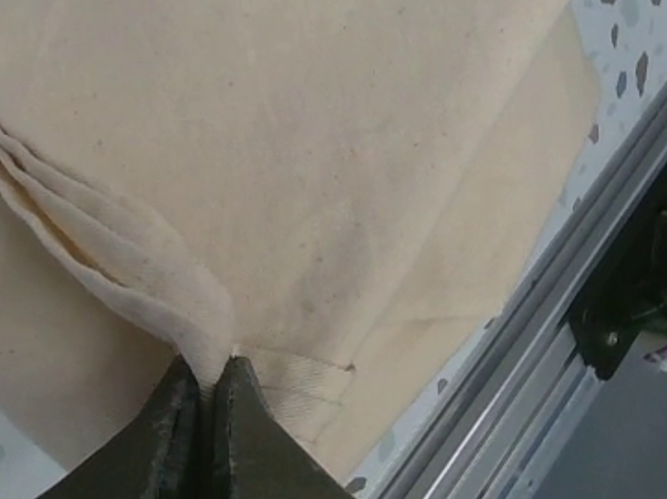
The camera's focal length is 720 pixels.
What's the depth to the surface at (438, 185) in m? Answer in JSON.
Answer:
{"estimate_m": 0.200}
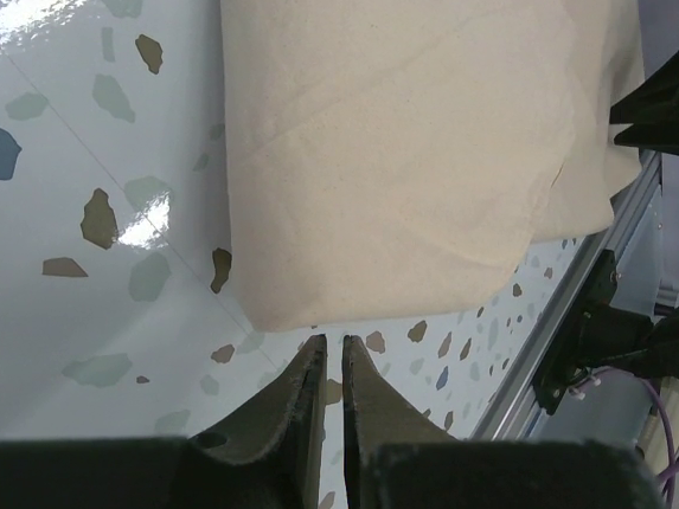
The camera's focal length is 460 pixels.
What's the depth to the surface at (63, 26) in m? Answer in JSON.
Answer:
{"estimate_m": 0.148}
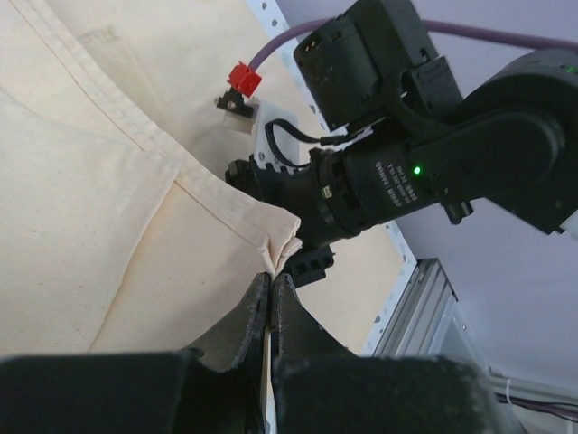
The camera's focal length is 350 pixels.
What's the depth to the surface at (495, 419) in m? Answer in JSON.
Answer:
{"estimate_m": 0.030}
